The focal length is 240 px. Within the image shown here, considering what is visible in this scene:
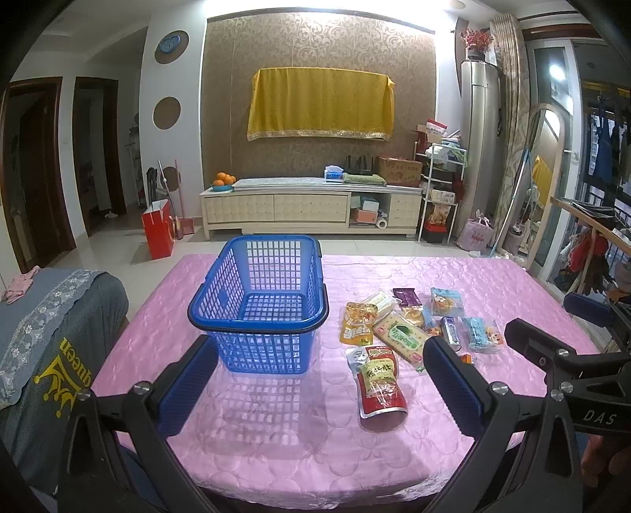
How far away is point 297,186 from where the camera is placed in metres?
1.643

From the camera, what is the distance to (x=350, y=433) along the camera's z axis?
0.836 feet

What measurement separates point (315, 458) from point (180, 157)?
7.374 ft

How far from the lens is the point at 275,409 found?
28.4cm

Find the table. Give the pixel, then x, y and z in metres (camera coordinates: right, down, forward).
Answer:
[275, 446], at (-0.054, 0.226, 0.235)

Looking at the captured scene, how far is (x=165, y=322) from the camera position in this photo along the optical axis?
40.9 cm

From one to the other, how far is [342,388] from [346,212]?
156.3 cm

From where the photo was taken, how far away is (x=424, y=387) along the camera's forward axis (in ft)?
1.021

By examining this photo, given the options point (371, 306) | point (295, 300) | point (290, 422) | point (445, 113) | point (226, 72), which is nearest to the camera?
point (290, 422)

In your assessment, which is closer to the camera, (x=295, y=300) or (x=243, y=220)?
(x=295, y=300)

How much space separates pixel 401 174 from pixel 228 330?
5.906 ft

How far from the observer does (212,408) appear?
27.1cm

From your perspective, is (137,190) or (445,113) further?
(137,190)

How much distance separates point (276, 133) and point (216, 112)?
23.11 inches

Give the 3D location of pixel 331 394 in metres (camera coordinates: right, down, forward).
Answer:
(0.017, 0.185, 0.309)

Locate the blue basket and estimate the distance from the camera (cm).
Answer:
[258,304], 48.5 cm

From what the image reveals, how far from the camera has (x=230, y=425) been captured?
252 mm

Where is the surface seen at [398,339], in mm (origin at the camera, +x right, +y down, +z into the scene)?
(136, 130, 386)

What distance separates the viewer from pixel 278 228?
70.33 inches
